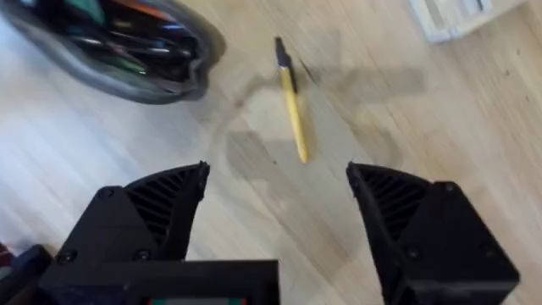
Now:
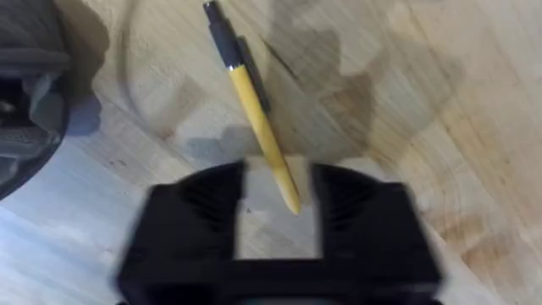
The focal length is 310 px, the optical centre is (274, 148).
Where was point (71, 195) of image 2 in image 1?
[170, 141]
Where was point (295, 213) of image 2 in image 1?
[304, 161]
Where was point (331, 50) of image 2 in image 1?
[330, 65]
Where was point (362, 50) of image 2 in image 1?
[345, 66]
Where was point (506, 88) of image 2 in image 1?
[418, 93]
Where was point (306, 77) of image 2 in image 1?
[317, 78]
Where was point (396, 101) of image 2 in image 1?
[363, 95]
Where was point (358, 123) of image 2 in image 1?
[343, 106]
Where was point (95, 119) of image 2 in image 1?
[203, 92]
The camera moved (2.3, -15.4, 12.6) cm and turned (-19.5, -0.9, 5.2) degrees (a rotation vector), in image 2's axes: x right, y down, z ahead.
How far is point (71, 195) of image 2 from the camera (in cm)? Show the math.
In image 1: (170, 141)
Lens distortion: small
Corrected for the turn = (170, 141) rotated by (19.5, 0.9, -5.2) degrees = (164, 41)
Parallax in y = 41 - 195 = -154 px
Pixels from centre = 41 - 148 = -107 px
Depth = (focal length · move down - pixels from centre · move ahead) / parallax = (310 · (-15.4) - (-107) · 12.6) / (-154) = (-4774 - (-1348.2)) / (-154) = -3425.8 / (-154) = 22.2 cm
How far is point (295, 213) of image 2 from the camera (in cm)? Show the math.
In image 1: (304, 161)
Lens distortion: small
Corrected for the turn = (304, 161) rotated by (19.5, 0.9, -5.2) degrees = (307, 49)
Parallax in y = 49 - 213 = -164 px
Pixels from centre = 49 - 148 = -99 px
Depth = (focal length · move down - pixels from centre · move ahead) / parallax = (310 · (-15.4) - (-99) · 12.6) / (-164) = (-4774 - (-1247.4)) / (-164) = -3526.6 / (-164) = 21.5 cm
